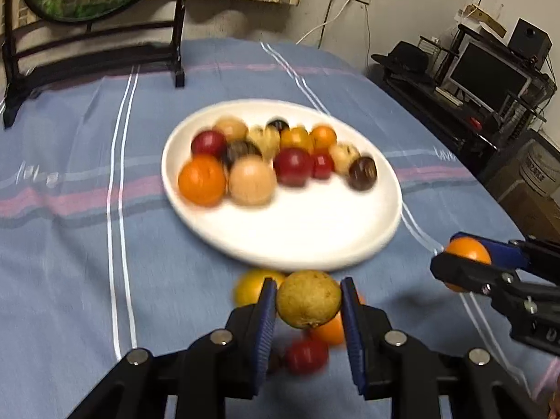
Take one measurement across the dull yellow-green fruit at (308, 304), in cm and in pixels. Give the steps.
True size ≈ 2.4 cm
Edge pixels: (308, 270), (308, 328)
Apparent size = 328 − 270 = 58 px
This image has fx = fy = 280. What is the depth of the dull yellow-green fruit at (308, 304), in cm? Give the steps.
Distance = focal length × true size ÷ apparent size = 280 × 2.4 ÷ 58 = 11.6 cm
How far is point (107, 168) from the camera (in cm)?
25.1
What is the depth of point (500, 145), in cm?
86.1
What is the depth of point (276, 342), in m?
0.189
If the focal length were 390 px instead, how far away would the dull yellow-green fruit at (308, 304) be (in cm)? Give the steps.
Distance = focal length × true size ÷ apparent size = 390 × 2.4 ÷ 58 = 16.1 cm
